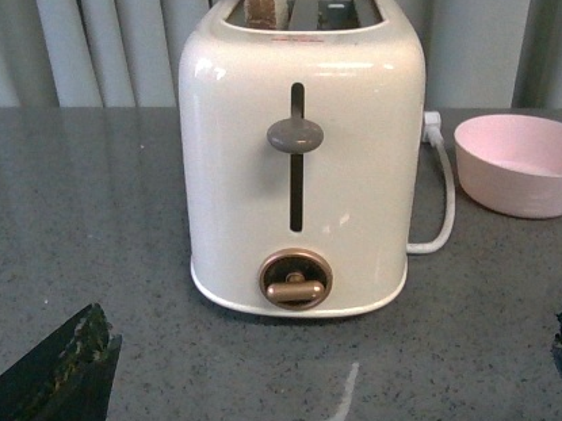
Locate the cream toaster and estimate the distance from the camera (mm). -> (302, 153), 248 mm
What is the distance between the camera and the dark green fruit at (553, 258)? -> dark green fruit not found
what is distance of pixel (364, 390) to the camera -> 279 mm
